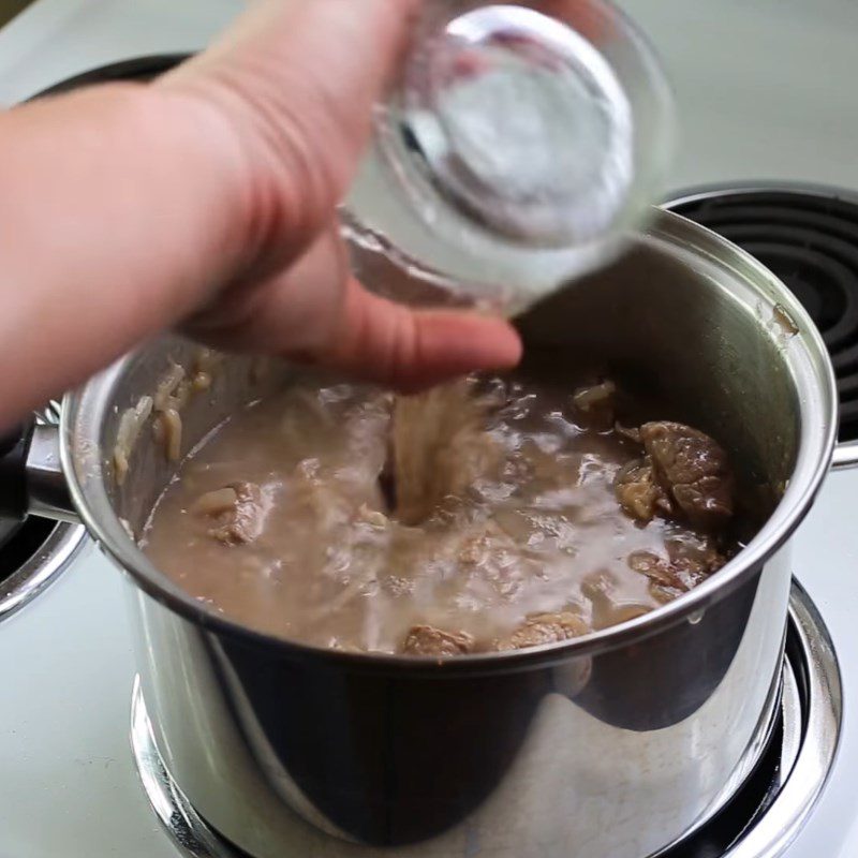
Q: Check the length of the pot rim. Measure in millimeters.
A: 170
Q: Guess how far the pot rim is from the lens. Measure in millimeters.
A: 420
Q: Measure the straight-line distance from the pot rim near (591, 644) to the beef chunk near (691, 472). Measure in millimeters.
A: 184
